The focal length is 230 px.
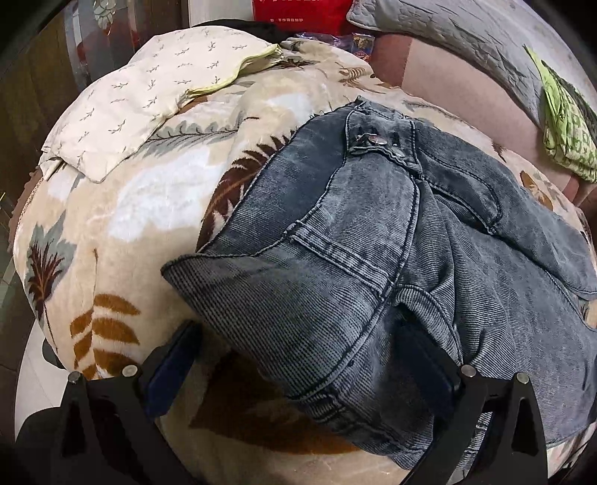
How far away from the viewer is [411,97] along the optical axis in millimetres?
357

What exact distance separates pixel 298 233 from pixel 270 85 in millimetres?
169

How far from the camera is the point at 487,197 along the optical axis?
143 millimetres

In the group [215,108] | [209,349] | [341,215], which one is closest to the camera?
[209,349]

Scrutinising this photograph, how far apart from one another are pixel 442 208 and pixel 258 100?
0.600ft

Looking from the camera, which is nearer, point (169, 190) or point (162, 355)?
point (162, 355)

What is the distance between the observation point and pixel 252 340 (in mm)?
74

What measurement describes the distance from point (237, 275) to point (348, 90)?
36.9cm

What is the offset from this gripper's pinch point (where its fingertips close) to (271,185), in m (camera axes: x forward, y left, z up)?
(0.013, 0.017, 0.081)

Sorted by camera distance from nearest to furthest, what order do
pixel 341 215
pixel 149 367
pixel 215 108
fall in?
pixel 149 367 < pixel 341 215 < pixel 215 108

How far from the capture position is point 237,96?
0.820 feet

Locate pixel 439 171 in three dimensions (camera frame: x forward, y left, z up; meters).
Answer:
(0.161, -0.123, 0.073)

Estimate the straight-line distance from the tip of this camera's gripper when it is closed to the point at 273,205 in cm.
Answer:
6.7

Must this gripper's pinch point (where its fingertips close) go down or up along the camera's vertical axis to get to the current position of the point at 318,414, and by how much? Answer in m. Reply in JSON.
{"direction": "down", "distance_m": 0.025}

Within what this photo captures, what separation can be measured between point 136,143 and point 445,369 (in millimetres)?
303

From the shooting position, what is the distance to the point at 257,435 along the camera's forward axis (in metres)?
0.083

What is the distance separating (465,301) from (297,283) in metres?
0.091

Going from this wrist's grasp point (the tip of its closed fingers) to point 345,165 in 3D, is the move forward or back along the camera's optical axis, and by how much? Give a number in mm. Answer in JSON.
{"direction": "forward", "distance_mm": 39}

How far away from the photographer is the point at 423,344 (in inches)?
3.12

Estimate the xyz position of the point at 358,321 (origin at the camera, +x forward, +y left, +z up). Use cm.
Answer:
(8.9, -2.5, -2.7)

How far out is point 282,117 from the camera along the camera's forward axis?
173mm

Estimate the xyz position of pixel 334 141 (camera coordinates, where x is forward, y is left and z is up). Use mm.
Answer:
(184, -33, 103)

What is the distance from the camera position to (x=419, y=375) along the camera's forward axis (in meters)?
0.074

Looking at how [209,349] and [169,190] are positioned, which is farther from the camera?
[169,190]

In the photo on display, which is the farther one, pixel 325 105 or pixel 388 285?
pixel 325 105

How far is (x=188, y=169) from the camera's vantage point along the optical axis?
0.156 m

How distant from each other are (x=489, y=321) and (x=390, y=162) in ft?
0.440
